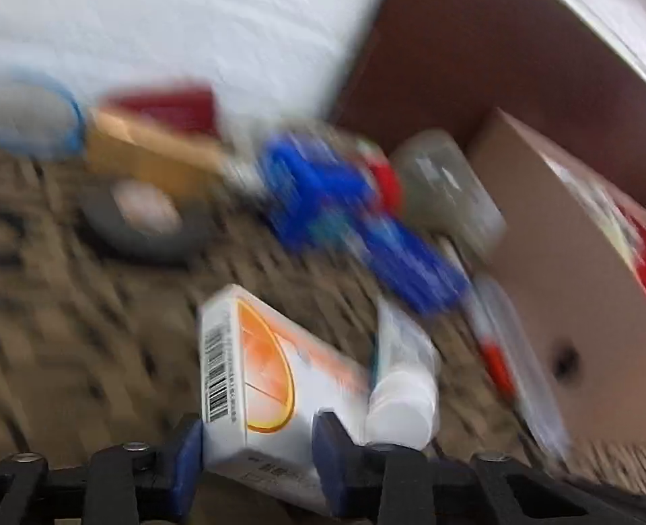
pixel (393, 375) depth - 17.6 centimeters.
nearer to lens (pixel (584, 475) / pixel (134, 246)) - Pixel (134, 246).
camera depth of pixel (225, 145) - 33.6 centimeters.
